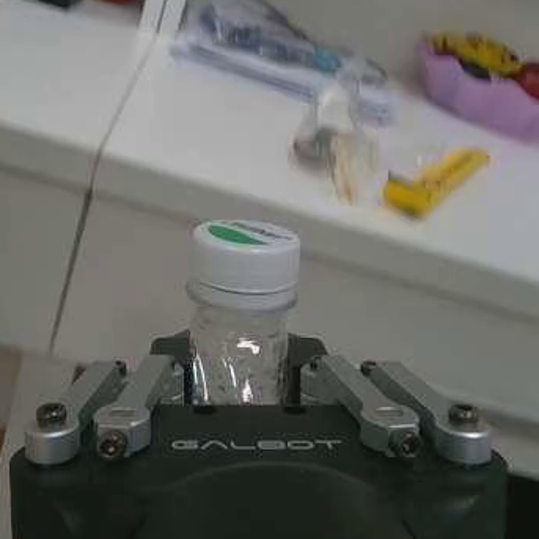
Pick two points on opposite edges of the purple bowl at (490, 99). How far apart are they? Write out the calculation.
Actual span ≈ 5.6 cm
Edge pixels: (480, 125), (500, 77)
Apparent span = √((500 - 480)² + (125 - 77)²) = 52 px
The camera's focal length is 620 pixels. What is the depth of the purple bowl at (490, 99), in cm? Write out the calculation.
Depth = focal length · actual span / apparent span = 620 · 5.6 / 52 = 66.8 cm
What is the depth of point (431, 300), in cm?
35.3
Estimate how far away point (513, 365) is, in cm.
36.6
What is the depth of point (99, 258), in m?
0.343
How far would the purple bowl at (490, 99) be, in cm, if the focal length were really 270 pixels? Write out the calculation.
Depth = focal length · actual span / apparent span = 270 · 5.6 / 52 = 29.1 cm
